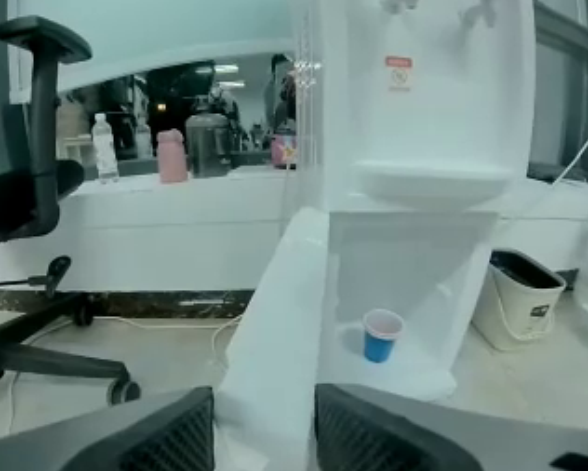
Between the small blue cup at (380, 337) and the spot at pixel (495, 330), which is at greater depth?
It would be the spot at pixel (495, 330).
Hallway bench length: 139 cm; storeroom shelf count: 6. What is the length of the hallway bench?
The hallway bench is 139 cm long.
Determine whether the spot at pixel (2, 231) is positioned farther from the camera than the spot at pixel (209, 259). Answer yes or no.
No
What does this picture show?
A gripper faces a white water dispenser with a blue cup in its lower compartment, with bottles on a ledge, part of an office chair and a bin nearby.
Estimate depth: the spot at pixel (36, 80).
0.292 m, roughly.
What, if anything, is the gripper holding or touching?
Nothing that can be seen
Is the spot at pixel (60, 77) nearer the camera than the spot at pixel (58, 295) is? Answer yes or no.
No
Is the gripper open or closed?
The gripper is open.
